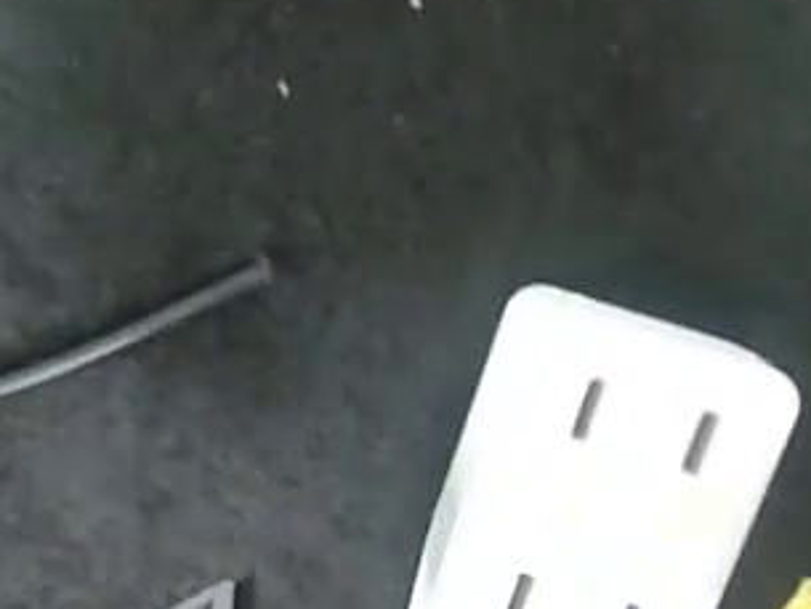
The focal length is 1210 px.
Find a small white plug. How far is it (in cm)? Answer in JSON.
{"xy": [626, 434], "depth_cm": 12.9}
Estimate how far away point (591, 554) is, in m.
0.13
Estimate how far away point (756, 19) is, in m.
0.13
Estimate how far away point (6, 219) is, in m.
0.14
